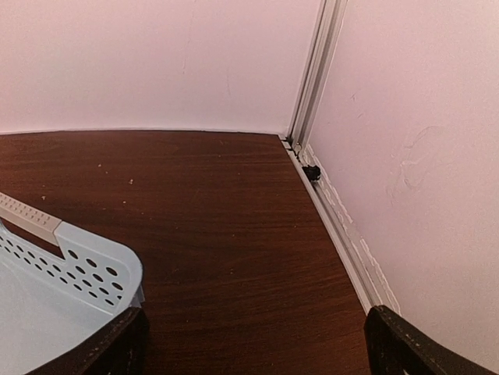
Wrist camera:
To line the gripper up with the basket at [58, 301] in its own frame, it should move 16.0 cm left and 6.3 cm down.
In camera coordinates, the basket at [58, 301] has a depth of 15.9 cm.
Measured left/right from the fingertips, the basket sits 16.0 cm left.
